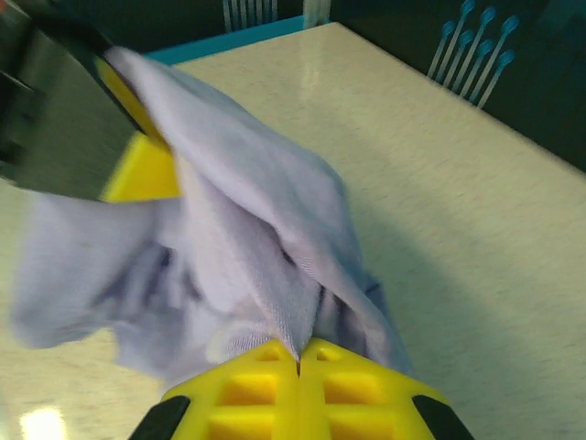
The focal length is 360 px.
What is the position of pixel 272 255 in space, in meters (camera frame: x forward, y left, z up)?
(0.100, 0.006, -0.009)

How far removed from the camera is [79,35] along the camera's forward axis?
153mm

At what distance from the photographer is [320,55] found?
668mm

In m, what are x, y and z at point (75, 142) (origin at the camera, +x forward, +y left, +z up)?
(0.136, 0.084, 0.031)

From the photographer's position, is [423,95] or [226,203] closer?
[226,203]

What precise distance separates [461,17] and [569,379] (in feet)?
1.685

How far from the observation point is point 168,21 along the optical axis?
0.644 meters

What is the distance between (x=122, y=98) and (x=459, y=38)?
1.937 feet

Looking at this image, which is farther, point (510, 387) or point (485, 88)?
point (485, 88)

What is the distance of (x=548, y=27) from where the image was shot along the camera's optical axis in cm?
46.3

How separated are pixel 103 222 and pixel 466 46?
60.4 centimetres

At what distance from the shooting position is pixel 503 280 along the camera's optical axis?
1.263 ft

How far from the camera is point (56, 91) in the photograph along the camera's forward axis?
12.9 centimetres

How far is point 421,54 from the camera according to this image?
0.633m

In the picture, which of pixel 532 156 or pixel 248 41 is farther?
pixel 248 41

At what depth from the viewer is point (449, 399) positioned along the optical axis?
309mm

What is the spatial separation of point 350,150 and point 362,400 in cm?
45.7
